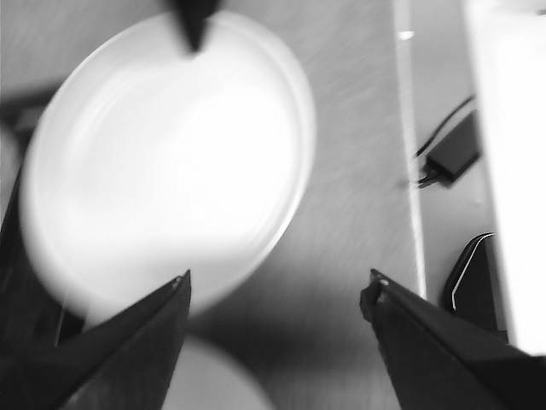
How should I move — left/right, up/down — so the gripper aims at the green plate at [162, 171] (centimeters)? Left by 8 centimeters and up by 0 centimeters
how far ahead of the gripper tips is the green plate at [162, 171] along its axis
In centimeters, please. 14 centimeters
